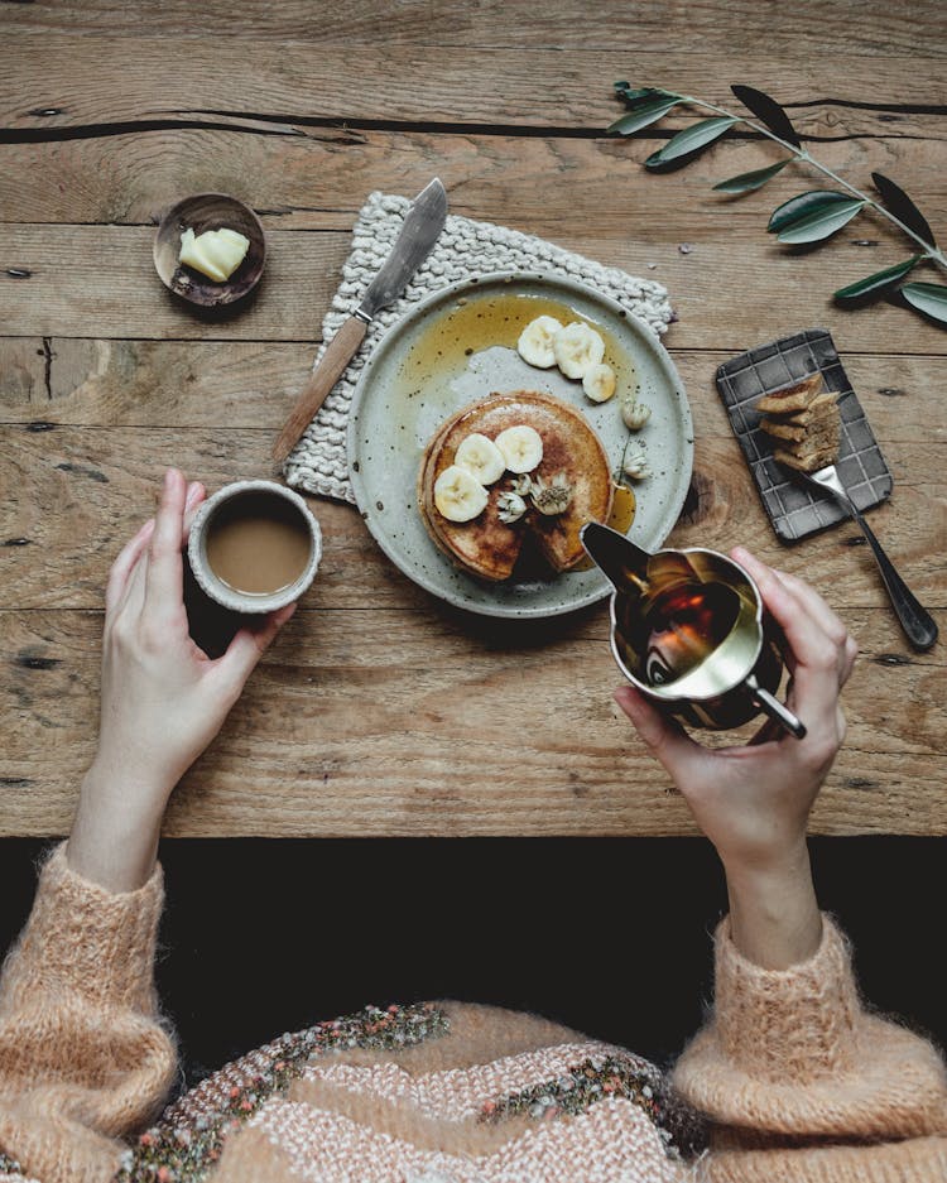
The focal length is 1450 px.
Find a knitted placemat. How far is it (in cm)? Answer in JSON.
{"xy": [431, 277], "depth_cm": 98.0}
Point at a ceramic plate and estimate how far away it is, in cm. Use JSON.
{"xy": [477, 369], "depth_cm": 97.9}
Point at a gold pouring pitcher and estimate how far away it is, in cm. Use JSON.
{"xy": [691, 633], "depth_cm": 85.9}
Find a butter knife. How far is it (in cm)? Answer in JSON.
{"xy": [369, 307], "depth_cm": 96.9}
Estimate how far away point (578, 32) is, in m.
0.997
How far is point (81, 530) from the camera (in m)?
0.967
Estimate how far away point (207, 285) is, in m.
0.968
